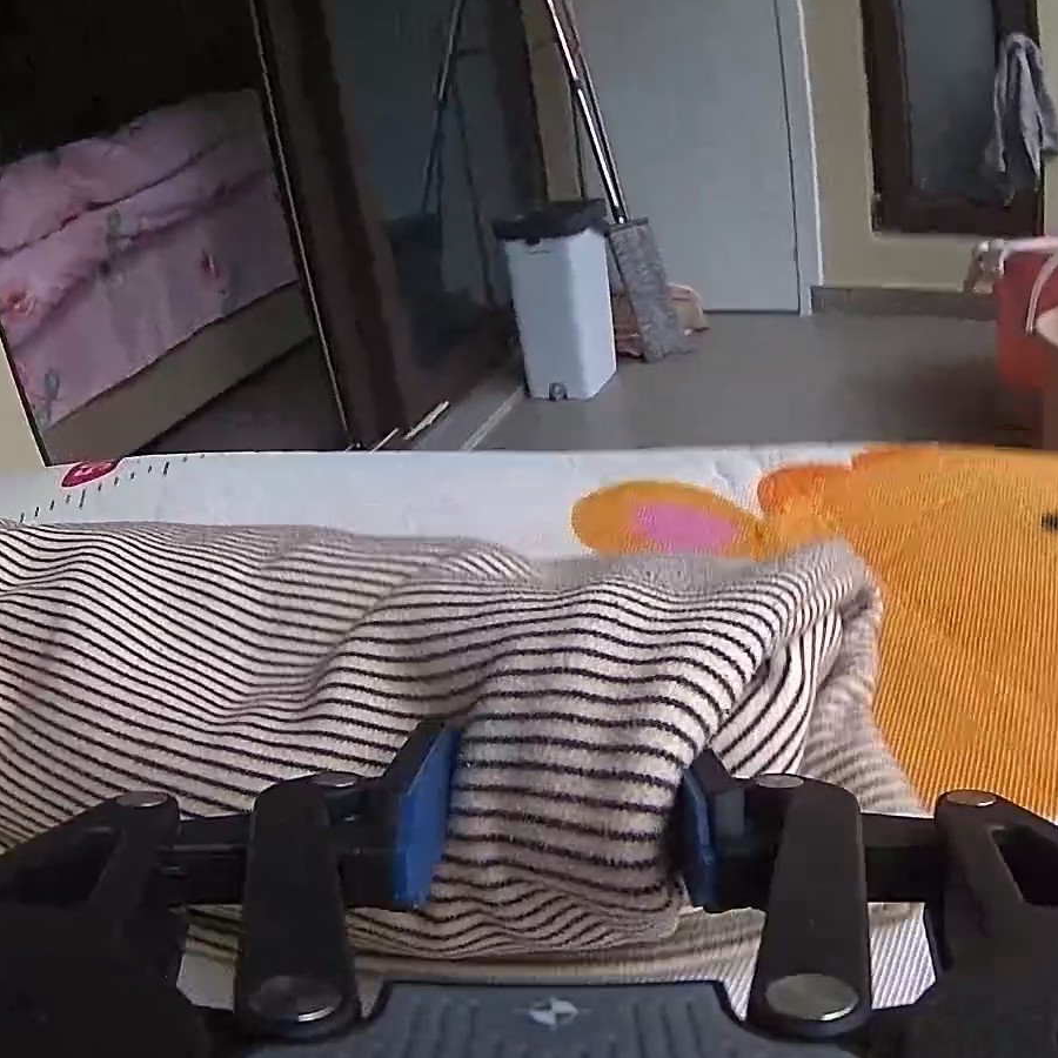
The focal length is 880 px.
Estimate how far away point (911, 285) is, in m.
2.015
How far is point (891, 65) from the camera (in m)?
1.753
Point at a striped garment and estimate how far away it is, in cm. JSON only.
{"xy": [206, 665], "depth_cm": 19.4}
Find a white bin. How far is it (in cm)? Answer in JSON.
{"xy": [558, 246], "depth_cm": 165.4}
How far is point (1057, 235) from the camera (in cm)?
178.7
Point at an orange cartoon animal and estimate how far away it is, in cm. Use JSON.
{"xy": [1049, 676], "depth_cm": 21.3}
